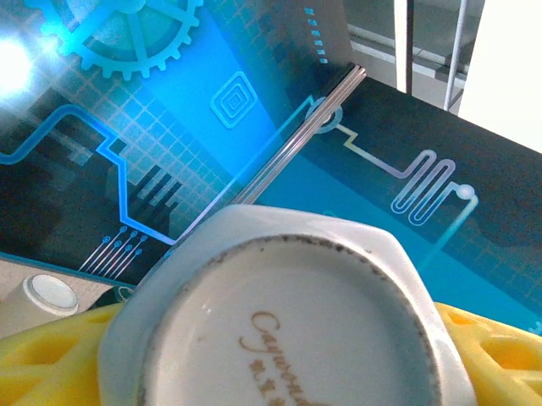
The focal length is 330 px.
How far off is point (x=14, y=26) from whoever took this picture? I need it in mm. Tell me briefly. Around 456 mm.
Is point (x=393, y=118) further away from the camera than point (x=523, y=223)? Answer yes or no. Yes
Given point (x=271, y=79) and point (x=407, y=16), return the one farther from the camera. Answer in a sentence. Point (x=407, y=16) lies farther out.
